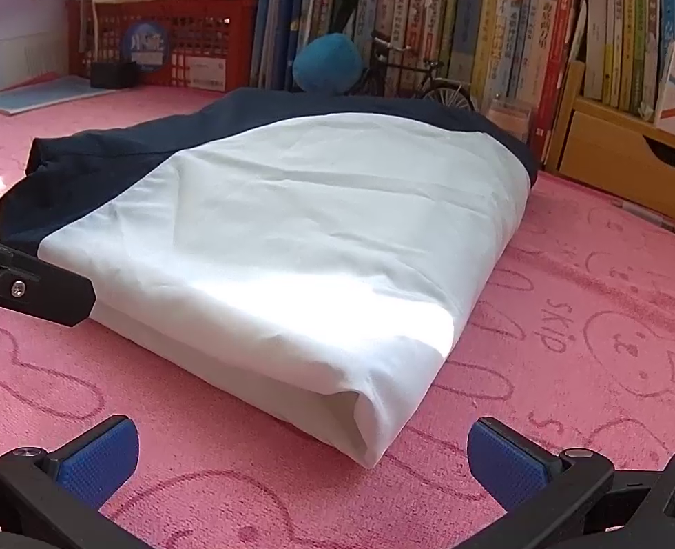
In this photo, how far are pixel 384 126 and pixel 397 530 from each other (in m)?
0.246

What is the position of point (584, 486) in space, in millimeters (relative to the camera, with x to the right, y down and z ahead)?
(41, 34, 73)

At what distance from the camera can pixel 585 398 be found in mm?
214

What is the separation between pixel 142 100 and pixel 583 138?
1.662ft

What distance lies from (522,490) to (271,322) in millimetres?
100

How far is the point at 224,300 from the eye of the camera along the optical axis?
0.597 feet

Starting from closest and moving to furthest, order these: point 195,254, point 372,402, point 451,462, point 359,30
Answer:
point 372,402 → point 451,462 → point 195,254 → point 359,30

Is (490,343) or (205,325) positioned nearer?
(205,325)

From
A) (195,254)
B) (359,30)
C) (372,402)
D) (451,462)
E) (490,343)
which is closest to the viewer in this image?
(372,402)

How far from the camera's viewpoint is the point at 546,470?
0.089m

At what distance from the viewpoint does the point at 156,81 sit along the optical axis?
2.151 feet

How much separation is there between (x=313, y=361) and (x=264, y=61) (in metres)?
0.517

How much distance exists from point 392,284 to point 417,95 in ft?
1.330

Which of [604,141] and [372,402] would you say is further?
[604,141]

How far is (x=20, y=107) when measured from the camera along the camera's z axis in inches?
21.17

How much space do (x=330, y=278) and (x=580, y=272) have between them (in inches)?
7.84

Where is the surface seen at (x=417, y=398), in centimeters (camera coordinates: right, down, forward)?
(2.8, 4.2, 17.1)

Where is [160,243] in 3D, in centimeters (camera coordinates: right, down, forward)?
(-8.0, -1.5, 22.5)

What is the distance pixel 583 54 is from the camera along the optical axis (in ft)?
1.637

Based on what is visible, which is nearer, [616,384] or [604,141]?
[616,384]

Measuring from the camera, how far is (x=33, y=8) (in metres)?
0.620

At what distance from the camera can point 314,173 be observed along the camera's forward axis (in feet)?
0.883

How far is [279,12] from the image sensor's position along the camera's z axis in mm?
552
